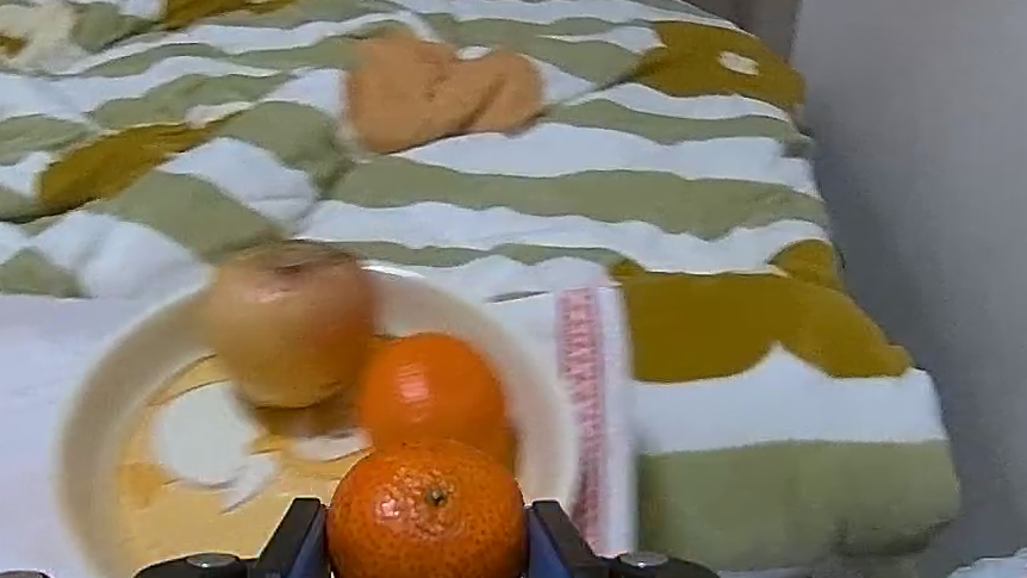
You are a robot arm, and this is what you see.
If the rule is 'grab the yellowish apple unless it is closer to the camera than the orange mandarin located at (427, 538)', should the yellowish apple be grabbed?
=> yes
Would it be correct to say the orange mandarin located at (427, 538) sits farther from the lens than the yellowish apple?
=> no
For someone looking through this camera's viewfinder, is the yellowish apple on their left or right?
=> left
